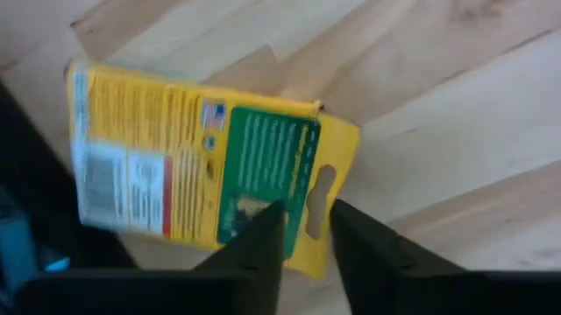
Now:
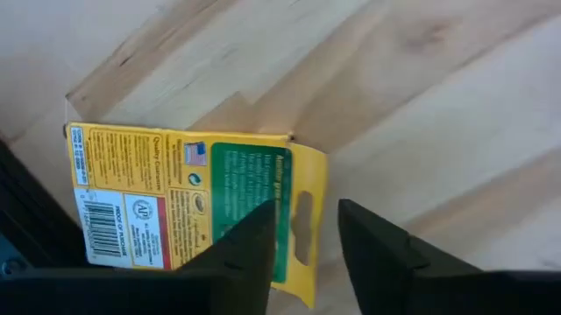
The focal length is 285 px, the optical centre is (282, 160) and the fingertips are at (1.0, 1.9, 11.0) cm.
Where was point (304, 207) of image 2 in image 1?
[324, 181]
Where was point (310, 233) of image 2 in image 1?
[325, 208]
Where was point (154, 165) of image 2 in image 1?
[165, 123]
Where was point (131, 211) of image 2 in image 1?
[134, 169]
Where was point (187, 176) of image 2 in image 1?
[201, 138]
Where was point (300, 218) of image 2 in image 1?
[317, 193]
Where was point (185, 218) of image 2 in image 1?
[193, 182]
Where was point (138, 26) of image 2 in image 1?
out of view
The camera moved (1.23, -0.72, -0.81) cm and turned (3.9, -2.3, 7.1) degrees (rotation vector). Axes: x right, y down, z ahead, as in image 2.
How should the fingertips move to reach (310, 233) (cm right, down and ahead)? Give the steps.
In image 1: (325, 208)
Lens distortion: small
Corrected for the turn = (325, 208) rotated by (-3.9, 2.3, -7.1) degrees = (344, 222)
Disparity in x = 344 - 310 = 34 px
Pixels from centre = 344 - 282 = 62 px
Depth = (focal length × move right - pixels from centre × move ahead) / disparity = (285 × 1.23 - 62 × (-0.81)) / 34 = (350.55 - (-50.22)) / 34 = 400.77 / 34 = 11.8 cm
Right of the camera = (x - centre x) × depth / focal length = (310 - 282) × 11.8 / 285 = 1.2 cm
Down from the camera = (y - centre y) × depth / focal length = (233 - 160) × 11.8 / 285 = 3.0 cm
Offset = (right, down, depth) - fingertips = (1.2, 3.0, 11.8) - (1.0, 1.9, 11.0) = (0.2, 1.1, 0.8) cm
Between the fingers? maybe
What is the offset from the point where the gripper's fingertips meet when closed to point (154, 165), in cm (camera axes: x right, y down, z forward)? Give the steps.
In image 1: (165, 123)
Lens distortion: small
Corrected for the turn = (165, 123) rotated by (-3.9, 2.3, -7.1) degrees = (176, 157)
Disparity in x = 176 - 154 = 22 px
Pixels from centre = 176 - 282 = -106 px
Depth = (focal length × move right - pixels from centre × move ahead) / disparity = (285 × 1.23 - (-106) × (-0.81)) / 22 = (350.55 - 85.86) / 22 = 264.69 / 22 = 12.0 cm
Right of the camera = (x - centre x) × depth / focal length = (154 - 282) × 12.0 / 285 = -5.4 cm
Down from the camera = (y - centre y) × depth / focal length = (165 - 160) × 12.0 / 285 = 0.2 cm
Offset = (right, down, depth) - fingertips = (-5.4, 0.2, 12.0) - (1.0, 1.9, 11.0) = (-6.4, -1.7, 1.0) cm
Between the fingers? no
